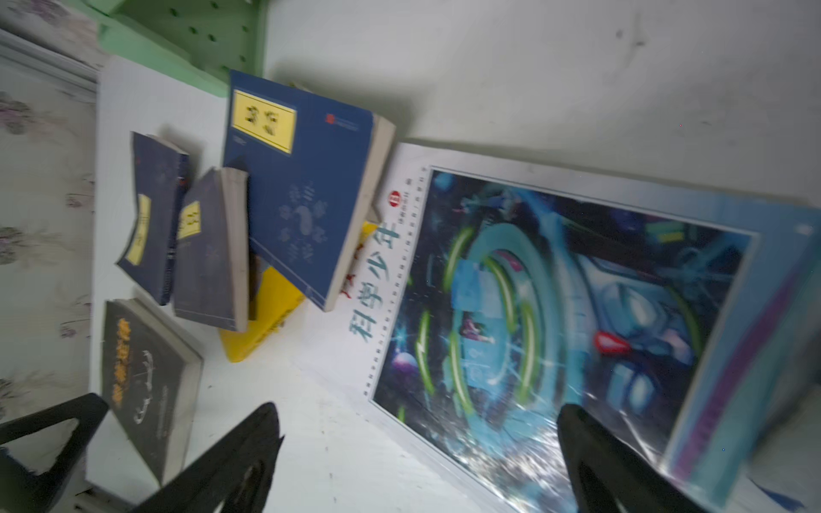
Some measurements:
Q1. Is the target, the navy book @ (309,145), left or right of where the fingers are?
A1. left

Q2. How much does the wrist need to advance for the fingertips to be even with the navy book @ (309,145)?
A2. 0.168 m

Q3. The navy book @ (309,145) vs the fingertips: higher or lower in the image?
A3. higher

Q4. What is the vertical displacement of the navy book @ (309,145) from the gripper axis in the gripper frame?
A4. up 0.059 m

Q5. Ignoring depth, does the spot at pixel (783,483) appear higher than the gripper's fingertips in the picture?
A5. no

